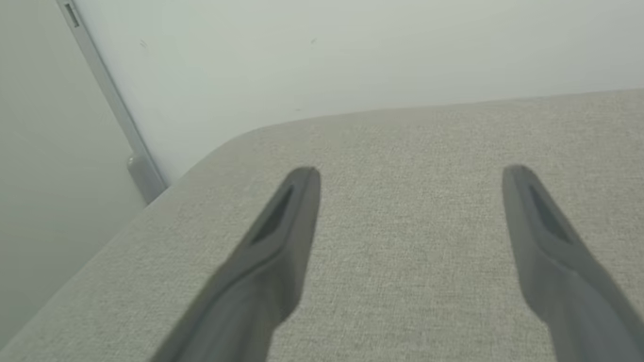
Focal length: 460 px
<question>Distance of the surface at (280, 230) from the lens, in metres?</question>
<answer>0.091m.</answer>
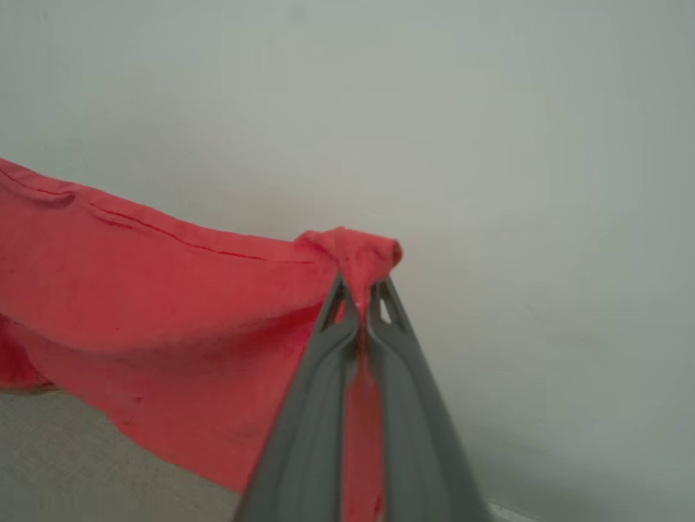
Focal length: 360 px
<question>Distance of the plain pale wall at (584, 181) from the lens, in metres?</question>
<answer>0.243m.</answer>
